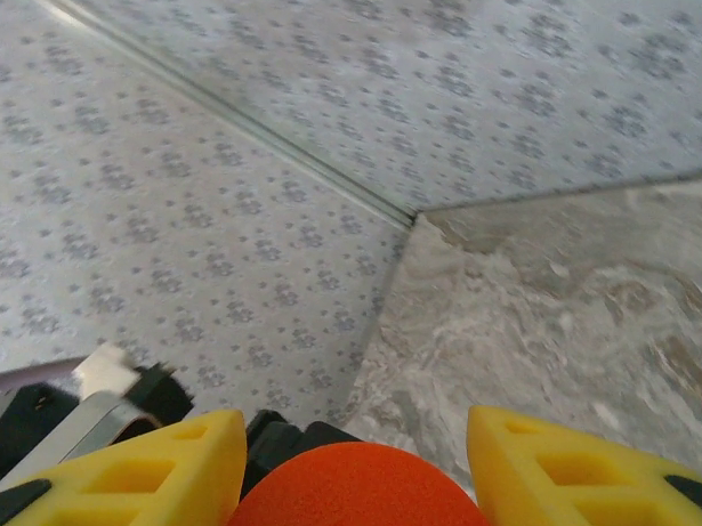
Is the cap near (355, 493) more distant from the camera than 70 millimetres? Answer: yep
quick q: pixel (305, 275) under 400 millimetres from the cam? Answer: nope
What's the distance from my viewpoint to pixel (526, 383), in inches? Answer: 20.2 inches
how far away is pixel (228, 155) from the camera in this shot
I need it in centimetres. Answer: 74.6 centimetres
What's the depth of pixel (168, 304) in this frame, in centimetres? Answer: 70.7 centimetres
